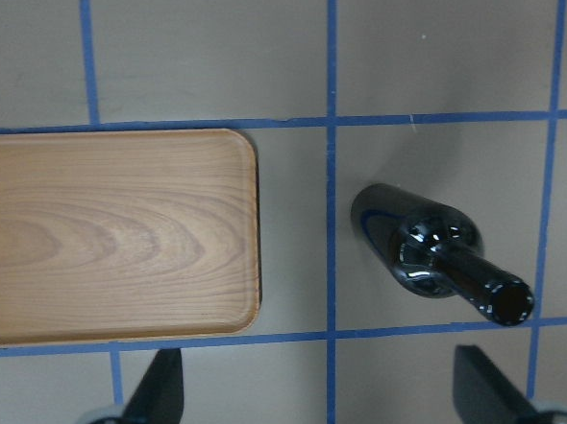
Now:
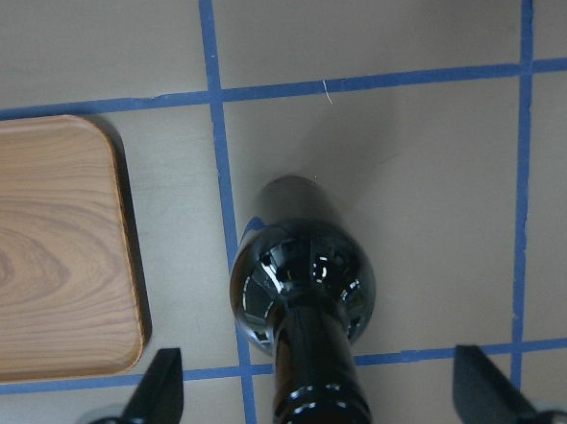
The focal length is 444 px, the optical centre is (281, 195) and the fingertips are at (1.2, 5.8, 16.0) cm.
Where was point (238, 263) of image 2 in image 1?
[394, 236]
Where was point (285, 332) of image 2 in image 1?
[452, 265]
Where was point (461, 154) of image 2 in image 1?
[504, 174]
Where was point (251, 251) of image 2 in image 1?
[400, 228]
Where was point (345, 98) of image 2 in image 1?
[425, 128]
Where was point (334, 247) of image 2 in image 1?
[459, 220]
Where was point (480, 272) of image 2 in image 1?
[512, 263]
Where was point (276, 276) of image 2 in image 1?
[424, 240]
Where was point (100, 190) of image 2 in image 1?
[237, 187]
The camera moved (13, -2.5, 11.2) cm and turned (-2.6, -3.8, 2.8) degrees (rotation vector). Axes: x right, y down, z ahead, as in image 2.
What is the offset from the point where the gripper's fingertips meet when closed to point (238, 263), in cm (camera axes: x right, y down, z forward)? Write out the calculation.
Same point in image 1: (394, 236)
Lens distortion: small
Corrected for the turn = (394, 236) rotated by (2.6, 3.8, -2.8) degrees = (427, 210)
Parallax in x = 427 - 238 = 189 px
Pixels from centre = 427 - 281 = 146 px
Depth = (focal length * move right - pixels from centre * move ahead) / parallax = (444 * 13 - 146 * 11.2) / 189 = (5772 - 1635.2) / 189 = 4136.8 / 189 = 21.9 cm
Right of the camera = (x - centre x) * depth / focal length = (238 - 281) * 21.9 / 444 = -2.1 cm
Down from the camera = (y - centre y) * depth / focal length = (263 - 195) * 21.9 / 444 = 3.4 cm
Offset = (right, down, depth) - fingertips = (-2.1, 3.4, 21.9) - (1.2, 5.8, 16.0) = (-3.3, -2.4, 5.9) cm
Between the fingers? no
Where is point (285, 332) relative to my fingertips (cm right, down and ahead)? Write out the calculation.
Same point in image 1: (452, 265)
Lens distortion: small
Corrected for the turn = (452, 265) rotated by (2.6, 3.8, -2.8) degrees = (488, 237)
Parallax in x = 488 - 285 = 203 px
Pixels from centre = 488 - 281 = 207 px
Depth = (focal length * move right - pixels from centre * move ahead) / parallax = (444 * 13 - 207 * 11.2) / 203 = (5772 - 2318.4) / 203 = 3453.6 / 203 = 17.0 cm
Right of the camera = (x - centre x) * depth / focal length = (285 - 281) * 17.0 / 444 = 0.2 cm
Down from the camera = (y - centre y) * depth / focal length = (332 - 195) * 17.0 / 444 = 5.2 cm
Offset = (right, down, depth) - fingertips = (0.2, 5.2, 17.0) - (1.2, 5.8, 16.0) = (-1.0, -0.6, 1.0) cm
Between the fingers? maybe
